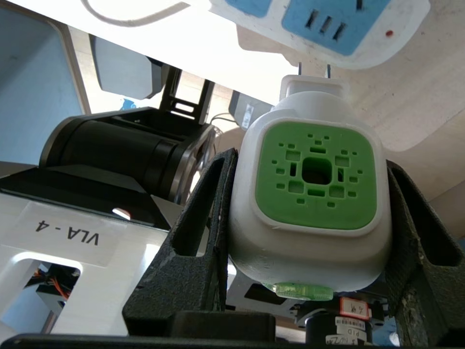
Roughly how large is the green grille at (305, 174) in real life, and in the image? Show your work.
Actual size ≈ 3.8 cm
Edge pixels: (258, 168), (376, 183)
Size in the image = √((376 - 258)² + (183 - 168)²) = 119 px
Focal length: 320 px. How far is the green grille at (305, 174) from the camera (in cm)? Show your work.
Distance = focal length · actual size / size in the image = 320 · 3.8 / 119 = 10.2 cm
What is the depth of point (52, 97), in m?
1.087
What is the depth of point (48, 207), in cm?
34.1
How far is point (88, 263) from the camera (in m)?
0.320
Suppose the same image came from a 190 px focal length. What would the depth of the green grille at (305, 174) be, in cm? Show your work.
Distance = focal length · actual size / size in the image = 190 · 3.8 / 119 = 6.1 cm
